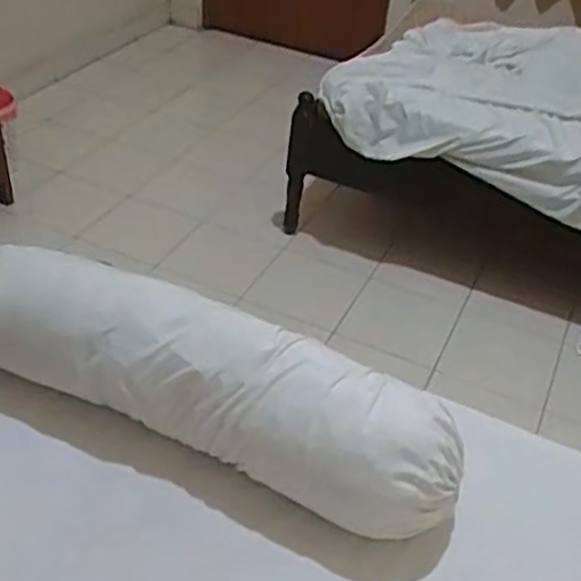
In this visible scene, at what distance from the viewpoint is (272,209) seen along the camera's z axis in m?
2.58

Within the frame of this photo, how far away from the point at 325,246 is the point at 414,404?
4.886 ft

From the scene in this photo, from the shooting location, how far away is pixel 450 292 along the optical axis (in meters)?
2.29

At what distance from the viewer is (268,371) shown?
101.0cm

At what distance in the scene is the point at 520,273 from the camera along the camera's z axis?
2.26 meters

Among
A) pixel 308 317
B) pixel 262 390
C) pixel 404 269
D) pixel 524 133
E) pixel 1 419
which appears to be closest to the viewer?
pixel 262 390

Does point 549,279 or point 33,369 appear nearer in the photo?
point 33,369

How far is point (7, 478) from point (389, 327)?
1294mm

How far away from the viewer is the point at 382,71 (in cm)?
226.0

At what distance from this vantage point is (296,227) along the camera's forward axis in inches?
98.69

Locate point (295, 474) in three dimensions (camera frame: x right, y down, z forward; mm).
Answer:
(7, 246, 1002)

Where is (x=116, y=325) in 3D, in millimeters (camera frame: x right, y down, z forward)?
(-245, 49, 1051)

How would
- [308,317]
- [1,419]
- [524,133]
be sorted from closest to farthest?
[1,419] → [524,133] → [308,317]

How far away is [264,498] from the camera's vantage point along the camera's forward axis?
103.1 cm

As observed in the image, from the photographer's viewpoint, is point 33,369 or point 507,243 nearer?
point 33,369

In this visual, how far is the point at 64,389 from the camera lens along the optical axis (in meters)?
1.11

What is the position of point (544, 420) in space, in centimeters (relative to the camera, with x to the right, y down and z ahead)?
(66.2, 33.8, 195.7)

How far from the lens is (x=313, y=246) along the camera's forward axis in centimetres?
242.8

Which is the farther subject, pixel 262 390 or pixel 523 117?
pixel 523 117

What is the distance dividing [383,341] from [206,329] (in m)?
1.11

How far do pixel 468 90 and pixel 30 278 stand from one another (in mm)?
1439

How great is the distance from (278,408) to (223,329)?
13.8 cm

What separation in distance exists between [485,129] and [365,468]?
1.31 metres
